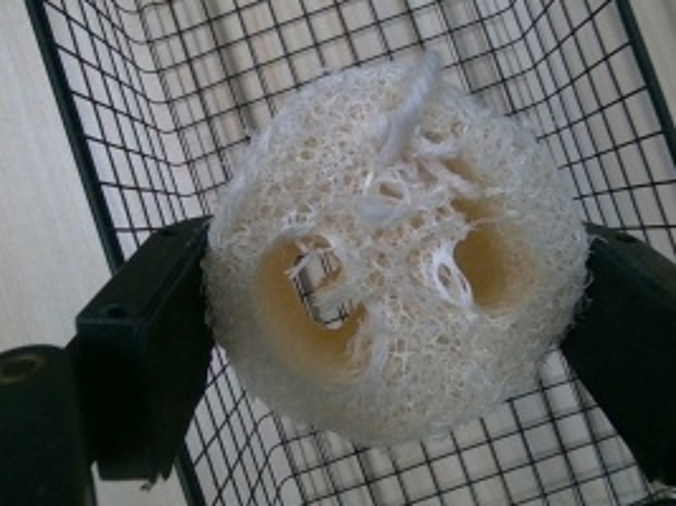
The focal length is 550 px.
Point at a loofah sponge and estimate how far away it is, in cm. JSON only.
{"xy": [398, 185], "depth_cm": 7.8}
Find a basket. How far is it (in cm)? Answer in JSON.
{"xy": [201, 6], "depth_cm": 22.3}
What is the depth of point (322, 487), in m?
0.218
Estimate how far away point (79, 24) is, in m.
0.217
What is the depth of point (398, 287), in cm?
7.8
